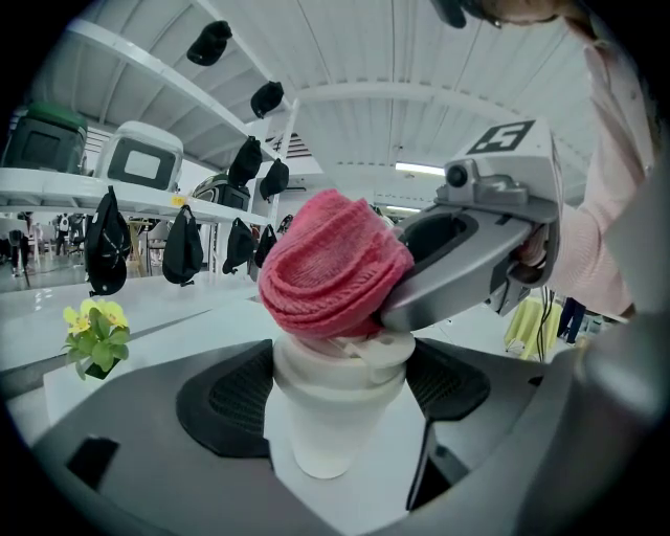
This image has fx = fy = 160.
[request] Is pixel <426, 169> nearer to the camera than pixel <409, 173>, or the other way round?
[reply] pixel <426, 169>
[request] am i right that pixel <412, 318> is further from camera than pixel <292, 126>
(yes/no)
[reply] no
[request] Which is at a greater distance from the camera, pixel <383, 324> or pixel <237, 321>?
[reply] pixel <237, 321>
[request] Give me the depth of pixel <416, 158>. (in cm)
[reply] 264.0 centimeters
